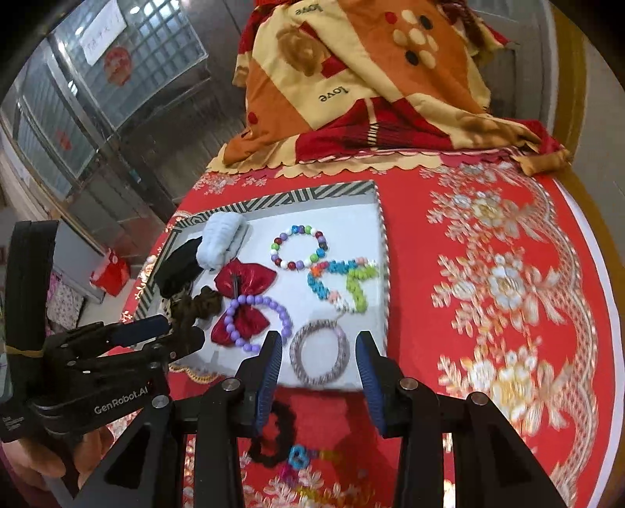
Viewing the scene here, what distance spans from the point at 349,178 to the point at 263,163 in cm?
18.8

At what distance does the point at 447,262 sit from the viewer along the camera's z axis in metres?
0.23

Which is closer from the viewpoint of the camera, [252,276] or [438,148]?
[252,276]

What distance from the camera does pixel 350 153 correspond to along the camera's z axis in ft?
1.19

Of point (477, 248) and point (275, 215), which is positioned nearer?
point (477, 248)

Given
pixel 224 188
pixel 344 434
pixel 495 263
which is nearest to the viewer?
pixel 344 434

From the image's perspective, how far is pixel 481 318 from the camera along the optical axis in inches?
7.27

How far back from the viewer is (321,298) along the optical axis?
240mm

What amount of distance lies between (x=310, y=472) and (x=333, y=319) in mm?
146

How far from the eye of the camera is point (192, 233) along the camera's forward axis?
0.38 metres

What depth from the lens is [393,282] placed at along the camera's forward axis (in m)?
0.23

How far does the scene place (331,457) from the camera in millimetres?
161

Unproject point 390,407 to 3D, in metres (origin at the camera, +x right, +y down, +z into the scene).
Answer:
(0.025, 0.044, 0.070)

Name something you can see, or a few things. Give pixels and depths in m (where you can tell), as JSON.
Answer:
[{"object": "striped-rim white tray", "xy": [381, 218], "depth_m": 0.235}, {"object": "red bow clip", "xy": [245, 281], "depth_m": 0.266}, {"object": "grey braided ring", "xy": [300, 359]}, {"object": "multicolour bead bracelet", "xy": [281, 238]}, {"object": "red floral tablecloth", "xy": [508, 293], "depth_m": 0.185}, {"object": "purple bead bracelet", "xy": [281, 317]}]

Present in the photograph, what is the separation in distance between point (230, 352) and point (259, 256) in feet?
0.41

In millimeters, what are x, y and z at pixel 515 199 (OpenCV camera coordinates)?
(278, -108, 234)

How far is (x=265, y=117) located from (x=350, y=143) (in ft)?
0.66

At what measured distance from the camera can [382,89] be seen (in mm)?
318
